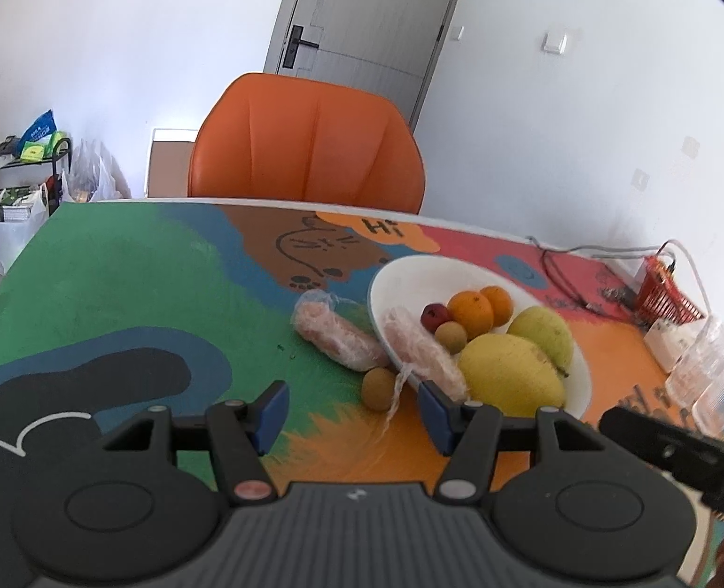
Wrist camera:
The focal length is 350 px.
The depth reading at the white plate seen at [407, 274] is 0.303m.
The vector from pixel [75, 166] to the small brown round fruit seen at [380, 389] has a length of 1.784m.
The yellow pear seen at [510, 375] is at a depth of 0.191m.
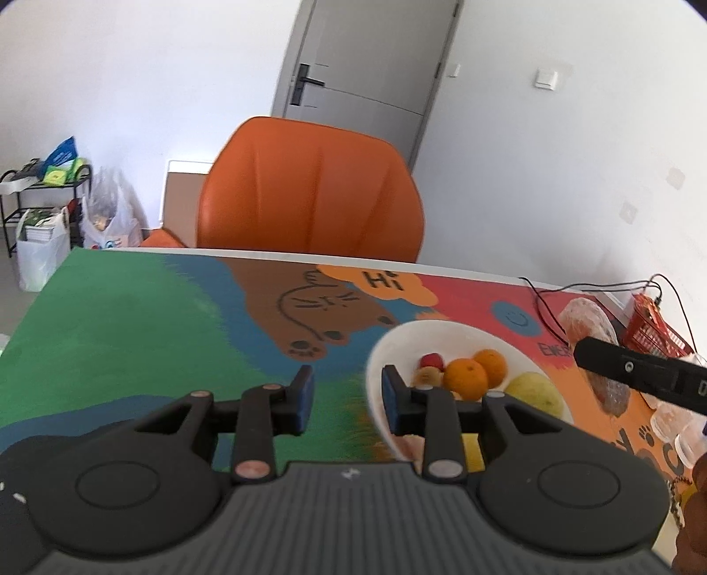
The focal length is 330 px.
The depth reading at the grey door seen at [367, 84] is 1.515m.
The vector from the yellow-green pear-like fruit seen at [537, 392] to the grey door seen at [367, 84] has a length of 1.774m.
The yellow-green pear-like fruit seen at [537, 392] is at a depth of 0.224m.
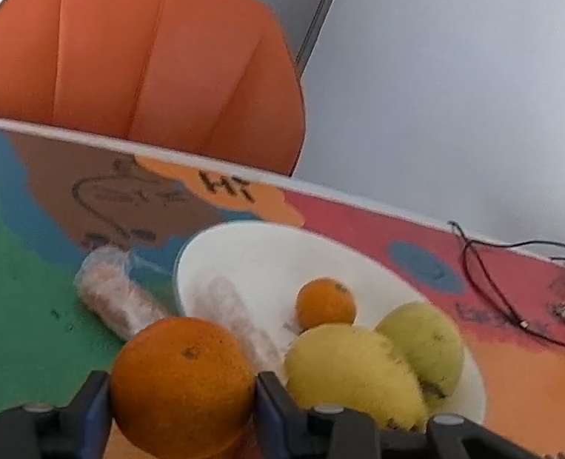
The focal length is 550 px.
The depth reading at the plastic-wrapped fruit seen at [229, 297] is 0.295m.
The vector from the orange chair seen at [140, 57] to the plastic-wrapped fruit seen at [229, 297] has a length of 0.555m.
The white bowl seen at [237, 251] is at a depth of 0.354m.
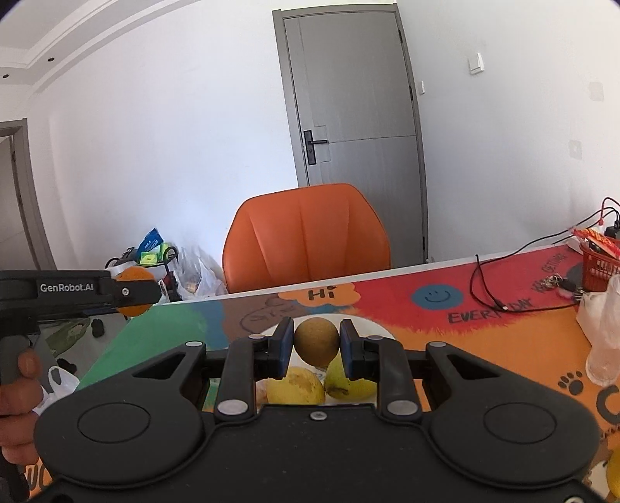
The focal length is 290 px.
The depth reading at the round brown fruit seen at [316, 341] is 0.116m.
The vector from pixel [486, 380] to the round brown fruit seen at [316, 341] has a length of 0.071m.
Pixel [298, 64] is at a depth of 1.618m.
